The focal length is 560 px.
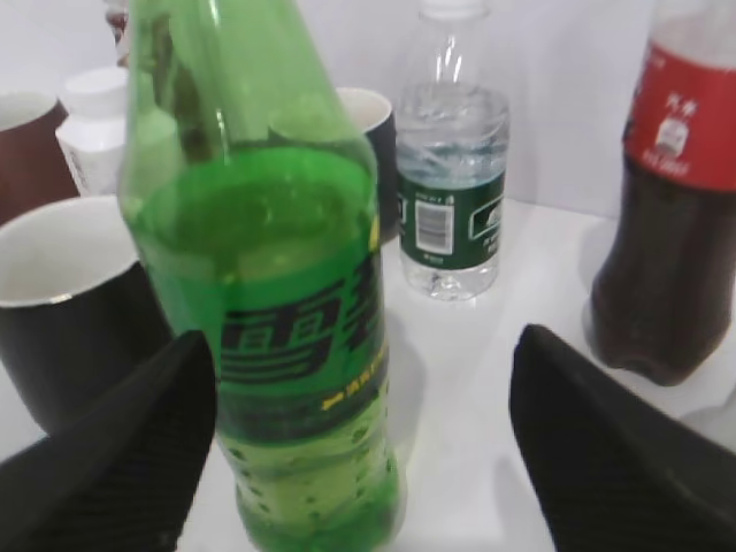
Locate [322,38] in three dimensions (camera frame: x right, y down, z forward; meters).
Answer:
(-0.037, -0.166, 0.434)

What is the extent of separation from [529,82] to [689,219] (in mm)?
182

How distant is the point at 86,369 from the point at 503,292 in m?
0.221

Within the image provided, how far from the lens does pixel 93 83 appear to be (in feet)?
1.157

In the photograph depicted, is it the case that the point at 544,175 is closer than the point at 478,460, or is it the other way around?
the point at 478,460

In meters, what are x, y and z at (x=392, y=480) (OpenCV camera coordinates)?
(0.008, 0.087, 0.218)

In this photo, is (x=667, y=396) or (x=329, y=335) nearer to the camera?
(x=329, y=335)

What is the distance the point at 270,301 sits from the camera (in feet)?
0.412

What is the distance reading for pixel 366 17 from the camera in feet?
1.340

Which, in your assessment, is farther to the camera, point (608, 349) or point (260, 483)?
point (608, 349)

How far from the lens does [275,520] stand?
7.36 inches

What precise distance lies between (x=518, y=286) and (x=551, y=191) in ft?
0.352

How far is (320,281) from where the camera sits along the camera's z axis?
5.05 inches

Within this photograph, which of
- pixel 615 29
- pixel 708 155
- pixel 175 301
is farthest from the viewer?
pixel 615 29

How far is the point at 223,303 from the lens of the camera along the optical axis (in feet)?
0.411

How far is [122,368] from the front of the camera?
0.258 m

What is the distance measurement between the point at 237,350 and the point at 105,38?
0.521 metres

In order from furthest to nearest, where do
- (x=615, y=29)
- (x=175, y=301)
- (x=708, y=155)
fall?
1. (x=615, y=29)
2. (x=708, y=155)
3. (x=175, y=301)

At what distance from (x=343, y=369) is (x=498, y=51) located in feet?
0.969

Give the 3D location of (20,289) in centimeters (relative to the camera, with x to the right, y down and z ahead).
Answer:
(-16.8, 1.6, 27.3)

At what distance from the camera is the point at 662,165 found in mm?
223

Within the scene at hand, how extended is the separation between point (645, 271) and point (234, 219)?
0.200 meters

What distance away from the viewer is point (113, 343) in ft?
0.824
